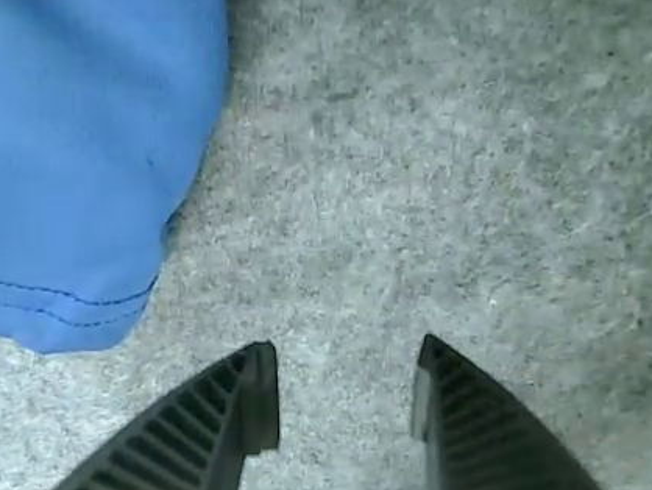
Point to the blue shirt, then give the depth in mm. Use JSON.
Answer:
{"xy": [27, 106], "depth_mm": 126}

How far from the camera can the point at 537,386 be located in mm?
217

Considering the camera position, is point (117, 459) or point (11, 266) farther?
point (11, 266)

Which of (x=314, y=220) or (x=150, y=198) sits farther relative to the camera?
(x=314, y=220)

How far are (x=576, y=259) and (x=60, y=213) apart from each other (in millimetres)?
134

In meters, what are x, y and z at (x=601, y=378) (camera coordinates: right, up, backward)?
(0.084, -0.041, -0.216)

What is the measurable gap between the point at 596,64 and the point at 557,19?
1.5 cm

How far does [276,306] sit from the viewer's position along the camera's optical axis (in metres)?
0.196

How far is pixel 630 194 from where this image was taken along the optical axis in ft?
0.608

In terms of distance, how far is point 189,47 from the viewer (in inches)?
5.18

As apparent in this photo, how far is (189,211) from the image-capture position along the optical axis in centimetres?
18.1

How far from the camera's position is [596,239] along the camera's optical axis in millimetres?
191

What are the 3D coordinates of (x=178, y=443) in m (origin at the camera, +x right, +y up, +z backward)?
(-0.021, -0.029, -0.102)

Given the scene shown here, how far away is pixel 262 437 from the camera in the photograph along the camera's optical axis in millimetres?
124

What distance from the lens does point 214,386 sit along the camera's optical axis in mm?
117

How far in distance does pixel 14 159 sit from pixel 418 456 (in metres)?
0.152
